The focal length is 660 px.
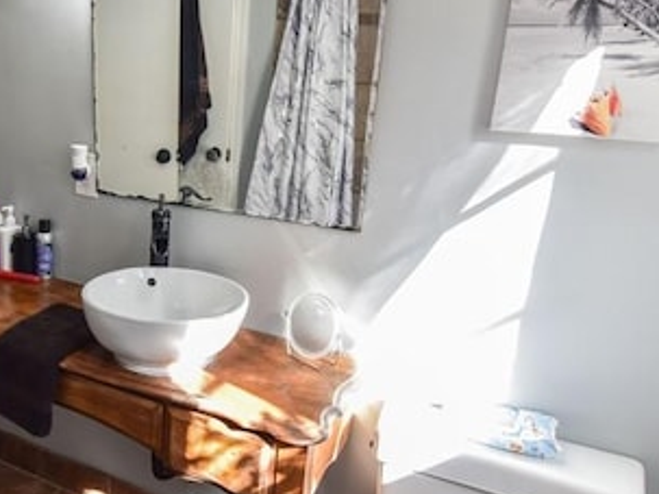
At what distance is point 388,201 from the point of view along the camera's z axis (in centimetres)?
162

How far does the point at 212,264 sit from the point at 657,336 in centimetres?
103

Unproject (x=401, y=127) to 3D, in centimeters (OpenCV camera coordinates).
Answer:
(15, -27, 158)

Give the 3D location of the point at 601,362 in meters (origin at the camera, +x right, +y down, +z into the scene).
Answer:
(0.56, 0.25, 1.56)

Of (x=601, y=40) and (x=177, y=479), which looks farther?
(x=177, y=479)

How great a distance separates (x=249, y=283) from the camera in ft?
5.84

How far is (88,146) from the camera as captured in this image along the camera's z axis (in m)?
1.86

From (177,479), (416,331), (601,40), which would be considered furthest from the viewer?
(177,479)

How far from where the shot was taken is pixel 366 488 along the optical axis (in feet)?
5.83

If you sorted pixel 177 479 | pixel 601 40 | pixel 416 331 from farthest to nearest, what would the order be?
pixel 177 479, pixel 416 331, pixel 601 40

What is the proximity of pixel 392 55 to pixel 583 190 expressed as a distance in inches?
19.4

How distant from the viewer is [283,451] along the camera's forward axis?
1.35 m

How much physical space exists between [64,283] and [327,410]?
98 cm

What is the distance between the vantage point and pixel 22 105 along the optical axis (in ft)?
6.29

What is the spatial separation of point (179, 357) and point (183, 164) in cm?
59

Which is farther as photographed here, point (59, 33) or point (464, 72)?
point (59, 33)

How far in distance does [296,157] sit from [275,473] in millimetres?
753

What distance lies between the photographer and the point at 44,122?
190 cm

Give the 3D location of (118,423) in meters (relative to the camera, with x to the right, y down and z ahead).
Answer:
(-0.49, 0.41, 1.45)

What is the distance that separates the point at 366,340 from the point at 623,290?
1.83 ft

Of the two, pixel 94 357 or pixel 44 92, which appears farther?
pixel 44 92

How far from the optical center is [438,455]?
1.46 m

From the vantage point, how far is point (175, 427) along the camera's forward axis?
4.63 ft
